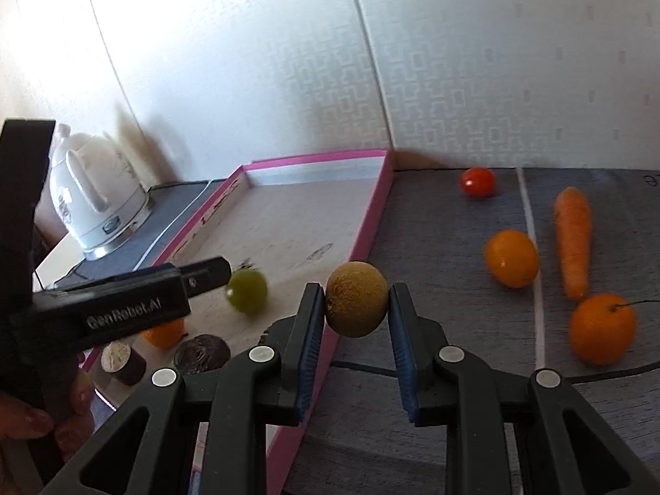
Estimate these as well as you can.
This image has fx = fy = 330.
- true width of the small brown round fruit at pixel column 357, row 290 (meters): 0.02
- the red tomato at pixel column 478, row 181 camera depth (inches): 10
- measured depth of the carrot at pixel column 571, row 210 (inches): 7
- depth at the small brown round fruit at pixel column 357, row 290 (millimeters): 109
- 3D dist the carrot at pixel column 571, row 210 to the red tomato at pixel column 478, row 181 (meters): 0.08
